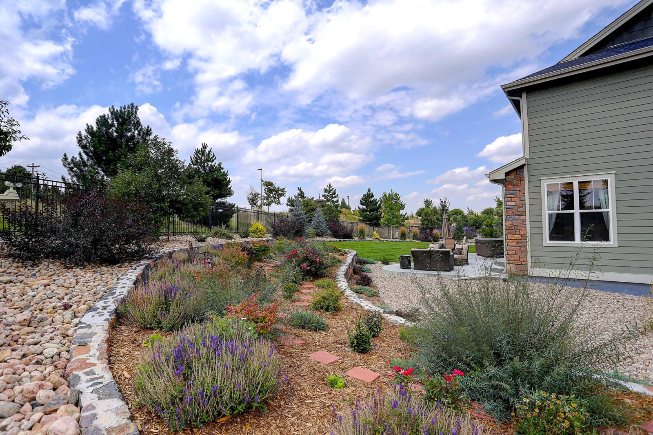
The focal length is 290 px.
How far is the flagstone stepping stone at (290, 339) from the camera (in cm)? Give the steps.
Edges: (278, 338), (305, 342)
Physical size: about 29.7 cm
Size in pixels = sqrt((305 - 278)^2 + (342 - 338)^2) = 27 px
Distance = focal length * physical size / size in pixels = 290 * 29.7 / 27 = 319.0 cm
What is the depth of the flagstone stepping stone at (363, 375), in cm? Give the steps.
Edges: (349, 370), (376, 379)
Physical size: about 25.9 cm
Size in pixels = sqrt((376 - 349)^2 + (379 - 370)^2) = 28 px
Distance = focal length * physical size / size in pixels = 290 * 25.9 / 28 = 268.2 cm
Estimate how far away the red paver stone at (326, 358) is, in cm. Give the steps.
Edges: (309, 355), (340, 358)
Physical size: about 31.1 cm
Size in pixels = sqrt((340 - 309)^2 + (358 - 355)^2) = 31 px
Distance = focal length * physical size / size in pixels = 290 * 31.1 / 31 = 290.9 cm
